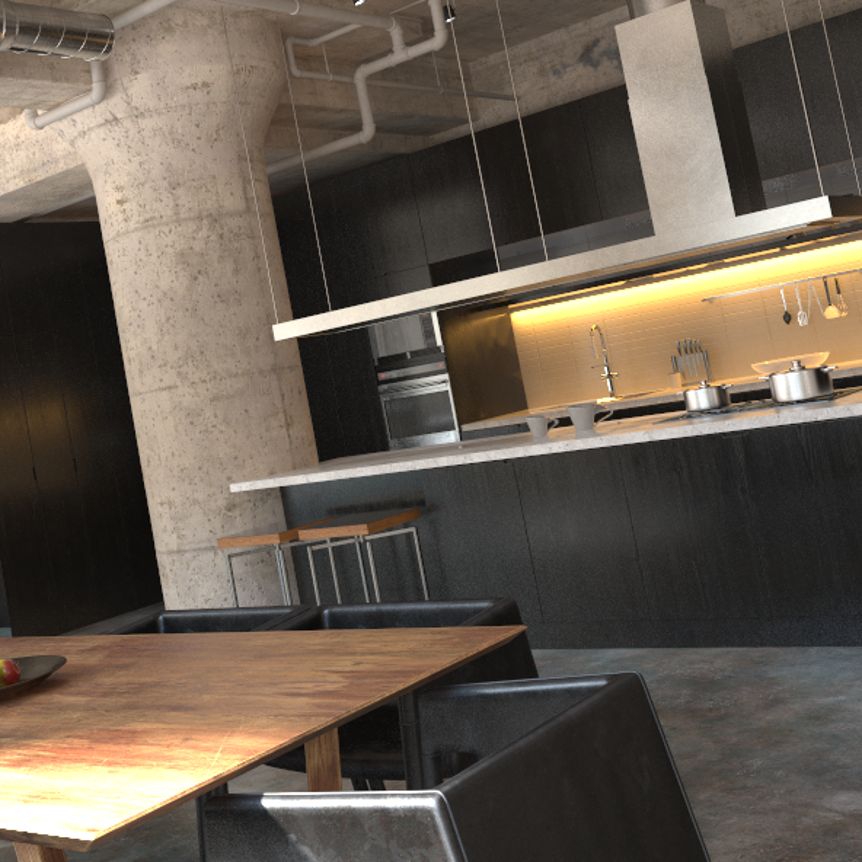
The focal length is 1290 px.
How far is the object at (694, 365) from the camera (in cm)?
929.0
